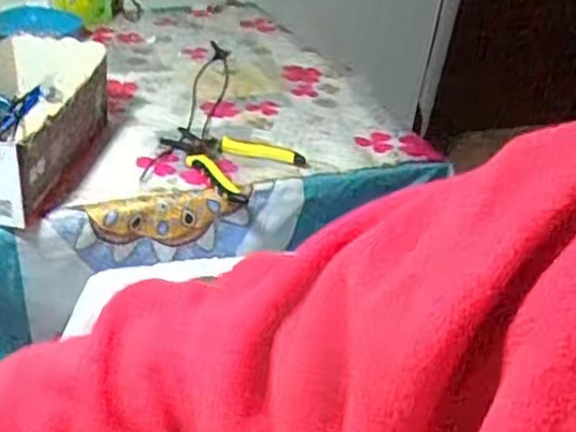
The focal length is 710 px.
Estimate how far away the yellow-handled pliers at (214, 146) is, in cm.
81.3
